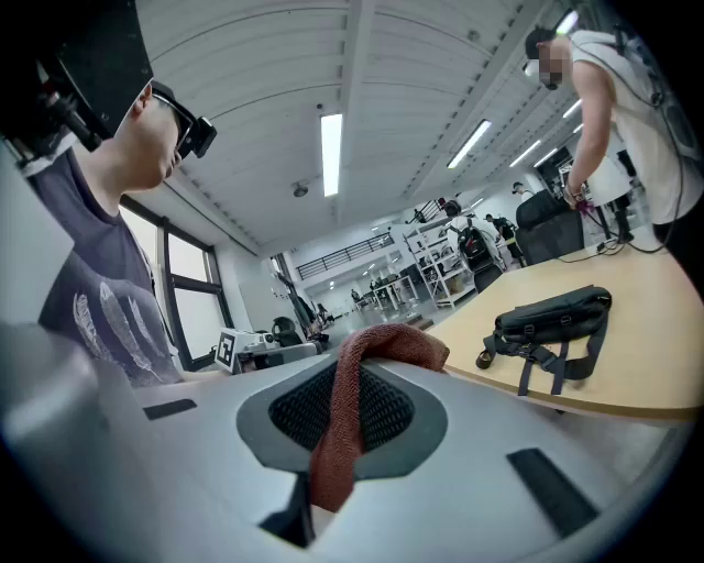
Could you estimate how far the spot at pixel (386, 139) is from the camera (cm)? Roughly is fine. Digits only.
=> 202
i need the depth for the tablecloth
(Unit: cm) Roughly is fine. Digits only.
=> Not in this picture.
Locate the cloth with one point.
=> (350, 407)
